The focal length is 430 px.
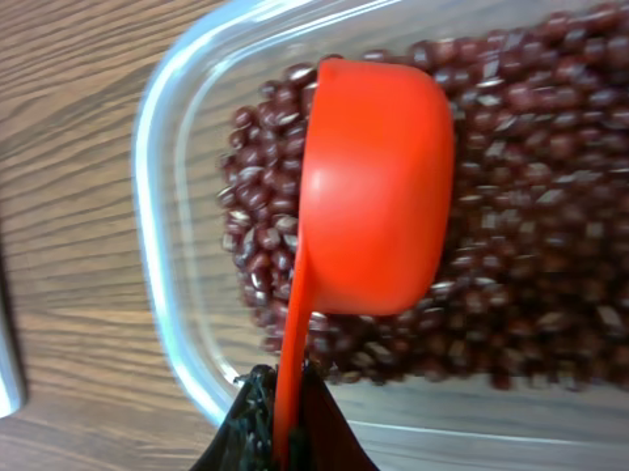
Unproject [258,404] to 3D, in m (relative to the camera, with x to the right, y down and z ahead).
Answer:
(-0.010, 0.029, 0.073)

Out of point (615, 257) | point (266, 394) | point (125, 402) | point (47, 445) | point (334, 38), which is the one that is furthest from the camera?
point (47, 445)

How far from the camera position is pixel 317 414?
2.77 inches

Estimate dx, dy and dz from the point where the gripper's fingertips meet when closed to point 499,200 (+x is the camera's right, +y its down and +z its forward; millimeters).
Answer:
(53, -44, 19)

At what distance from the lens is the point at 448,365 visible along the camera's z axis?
0.12 m

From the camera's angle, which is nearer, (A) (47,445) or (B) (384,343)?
(B) (384,343)

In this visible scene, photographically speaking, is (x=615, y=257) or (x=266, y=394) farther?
(x=615, y=257)

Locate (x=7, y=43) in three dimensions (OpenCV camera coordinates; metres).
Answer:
(-0.171, -0.107, 0.226)

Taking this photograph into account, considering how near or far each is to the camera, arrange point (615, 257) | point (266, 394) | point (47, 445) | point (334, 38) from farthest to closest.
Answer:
point (47, 445) → point (334, 38) → point (615, 257) → point (266, 394)

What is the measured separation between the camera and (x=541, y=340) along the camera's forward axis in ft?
0.36

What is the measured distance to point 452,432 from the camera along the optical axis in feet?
0.54

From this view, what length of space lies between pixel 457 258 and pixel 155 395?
0.573 feet

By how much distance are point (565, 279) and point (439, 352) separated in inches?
1.45

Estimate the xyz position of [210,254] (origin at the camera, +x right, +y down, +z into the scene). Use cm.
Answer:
(-4.8, 0.9, 19.4)

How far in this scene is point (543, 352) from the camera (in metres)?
0.11

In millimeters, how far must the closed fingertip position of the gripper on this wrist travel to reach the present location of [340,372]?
32

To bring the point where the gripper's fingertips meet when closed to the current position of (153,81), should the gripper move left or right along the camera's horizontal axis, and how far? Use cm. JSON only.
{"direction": "left", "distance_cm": 7.0}

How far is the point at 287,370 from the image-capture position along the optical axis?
76 mm

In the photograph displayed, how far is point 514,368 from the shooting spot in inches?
4.39

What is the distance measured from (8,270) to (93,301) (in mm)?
70

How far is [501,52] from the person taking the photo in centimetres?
11.2

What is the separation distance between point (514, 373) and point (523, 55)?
82 millimetres

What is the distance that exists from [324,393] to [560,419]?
0.12 meters

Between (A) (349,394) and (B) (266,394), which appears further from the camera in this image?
(A) (349,394)

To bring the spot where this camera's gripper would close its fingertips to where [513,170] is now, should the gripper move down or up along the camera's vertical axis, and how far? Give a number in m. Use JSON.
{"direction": "up", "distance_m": 0.051}

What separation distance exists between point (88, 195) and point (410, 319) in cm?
18.0

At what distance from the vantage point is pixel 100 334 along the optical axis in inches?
8.87
